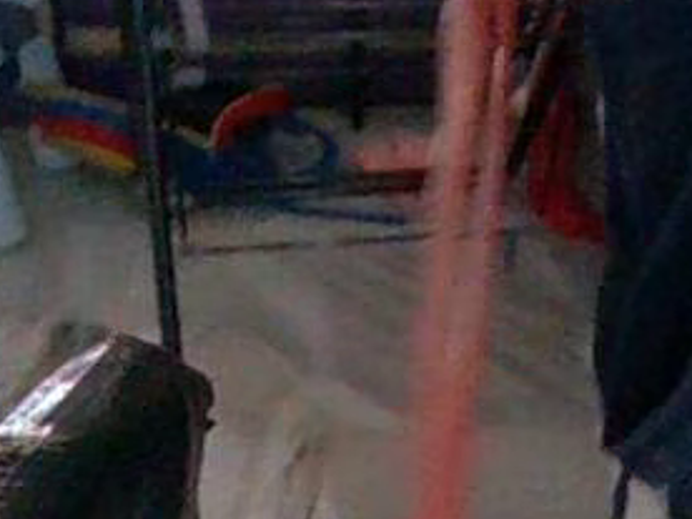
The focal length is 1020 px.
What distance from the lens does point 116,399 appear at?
0.273 ft

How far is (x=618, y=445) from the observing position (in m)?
0.43

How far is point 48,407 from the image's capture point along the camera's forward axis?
81mm

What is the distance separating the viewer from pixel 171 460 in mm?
90

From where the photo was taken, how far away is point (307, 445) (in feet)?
3.66

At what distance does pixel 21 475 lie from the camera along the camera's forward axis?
72 mm

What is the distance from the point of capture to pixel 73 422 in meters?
0.08

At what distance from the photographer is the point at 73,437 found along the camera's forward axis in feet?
0.25

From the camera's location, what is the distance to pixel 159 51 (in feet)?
2.71
